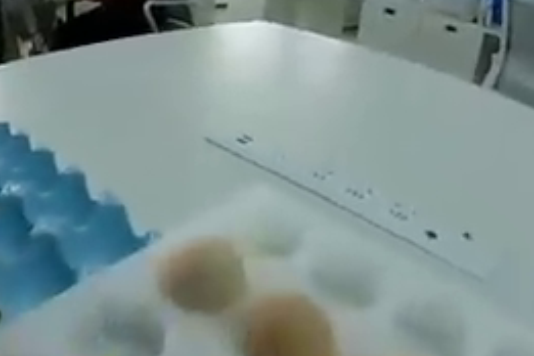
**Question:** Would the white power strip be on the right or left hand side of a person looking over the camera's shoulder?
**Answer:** right

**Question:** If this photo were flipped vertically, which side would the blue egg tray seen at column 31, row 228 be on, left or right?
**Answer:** left

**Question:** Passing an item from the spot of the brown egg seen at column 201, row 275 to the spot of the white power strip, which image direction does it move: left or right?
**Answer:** right

